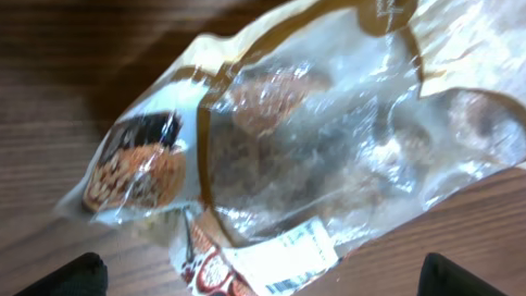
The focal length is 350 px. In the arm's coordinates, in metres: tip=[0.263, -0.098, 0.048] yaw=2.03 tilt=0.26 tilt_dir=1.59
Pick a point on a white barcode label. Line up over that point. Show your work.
White barcode label: at (278, 264)
Going straight down, the gripper lands at: (230, 190)
Error right in the image ≈ 0.018 m
Error up in the image ≈ -0.037 m
Image right, in the arm's axes = (cos(yaw), sin(yaw)) = (cos(2.03), sin(2.03)) = (-0.443, 0.896)
Image up, in the arm's axes = (-sin(yaw), cos(yaw)) = (-0.896, -0.443)
Move = error right × image right + error up × image up = 0.018 × (-0.443, 0.896) + (-0.037) × (-0.896, -0.443) = (0.025, 0.033) m
Target = tip + move = (0.263, -0.098) + (0.025, 0.033) = (0.288, -0.065) m
Distance to move = √(0.025² + 0.033²) = 0.041 m
Lined up already (within 0.02 m)? 0.041 ≥ 0.02, so no
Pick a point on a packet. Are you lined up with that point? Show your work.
Packet: at (397, 87)
Going straight down, the gripper lands at: (230, 190)
Error right in the image ≈ 0.060 m
Error up in the image ≈ 0.032 m
Image right, in the arm's axes = (cos(yaw), sin(yaw)) = (cos(2.03), sin(2.03)) = (-0.443, 0.896)
Image up, in the arm's axes = (-sin(yaw), cos(yaw)) = (-0.896, -0.443)
Move = error right × image right + error up × image up = 0.060 × (-0.443, 0.896) + 0.032 × (-0.896, -0.443) = (-0.055, 0.040) m
Target = tip + move = (0.263, -0.098) + (-0.055, 0.040) = (0.208, -0.058) m
Distance to move = √((-0.055)² + 0.040²) = 0.068 m
Lined up (within 0.02 m)? 0.068 ≥ 0.02, so no
